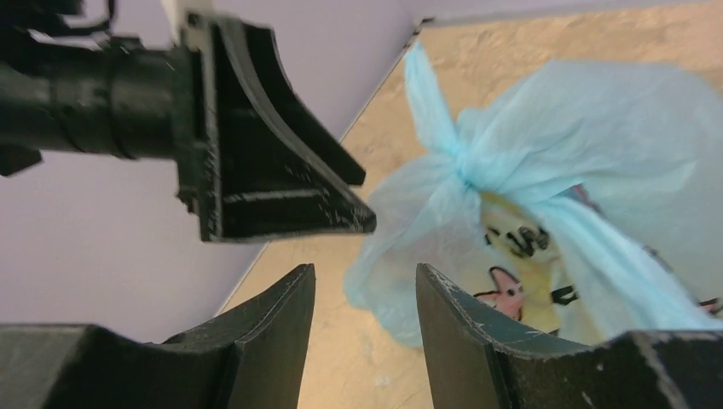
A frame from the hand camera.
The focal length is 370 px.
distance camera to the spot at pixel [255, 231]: 18.9 centimetres
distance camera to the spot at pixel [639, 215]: 19.3 centimetres
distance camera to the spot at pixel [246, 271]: 62.8 centimetres
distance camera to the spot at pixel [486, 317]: 9.0 centimetres
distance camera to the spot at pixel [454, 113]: 47.2 centimetres
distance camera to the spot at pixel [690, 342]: 3.4 centimetres
